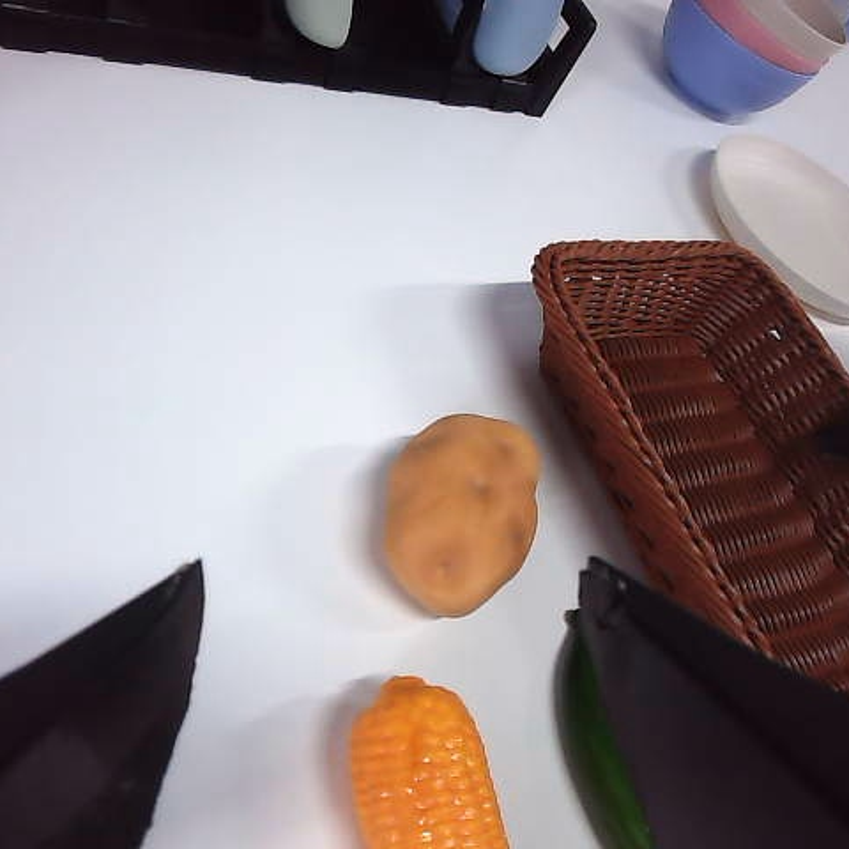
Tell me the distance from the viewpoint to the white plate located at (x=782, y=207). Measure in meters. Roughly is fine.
Maybe 0.69 m.
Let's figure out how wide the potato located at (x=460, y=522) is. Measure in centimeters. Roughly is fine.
The potato located at (x=460, y=522): about 6 cm.
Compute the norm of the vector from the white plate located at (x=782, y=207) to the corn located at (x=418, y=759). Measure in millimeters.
Straight line: 619 mm.
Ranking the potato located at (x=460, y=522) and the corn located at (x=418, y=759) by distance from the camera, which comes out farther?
It would be the potato.
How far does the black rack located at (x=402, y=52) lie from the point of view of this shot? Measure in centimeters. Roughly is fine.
The black rack located at (x=402, y=52) sits about 56 cm away.
